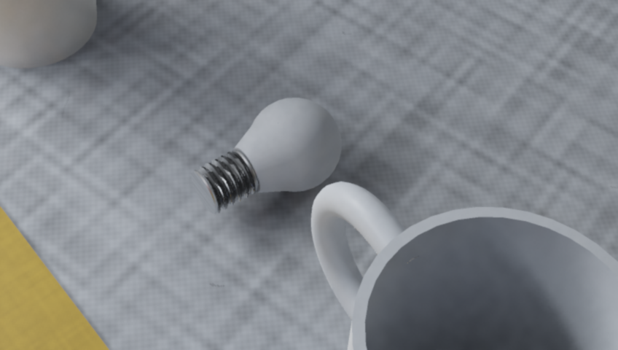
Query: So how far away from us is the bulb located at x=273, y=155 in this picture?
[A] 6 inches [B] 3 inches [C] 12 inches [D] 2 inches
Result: [C] 12 inches
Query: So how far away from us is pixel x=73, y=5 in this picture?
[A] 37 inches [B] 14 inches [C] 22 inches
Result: [B] 14 inches
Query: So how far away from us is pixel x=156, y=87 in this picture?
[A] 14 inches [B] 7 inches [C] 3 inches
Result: [A] 14 inches
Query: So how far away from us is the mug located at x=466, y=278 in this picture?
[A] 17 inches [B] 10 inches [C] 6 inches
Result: [B] 10 inches
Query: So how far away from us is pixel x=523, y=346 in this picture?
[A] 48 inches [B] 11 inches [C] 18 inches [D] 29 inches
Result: [B] 11 inches
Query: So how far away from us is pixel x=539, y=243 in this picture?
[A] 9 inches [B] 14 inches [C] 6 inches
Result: [A] 9 inches
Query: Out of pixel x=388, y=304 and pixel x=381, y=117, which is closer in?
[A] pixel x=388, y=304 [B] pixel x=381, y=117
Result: [A] pixel x=388, y=304
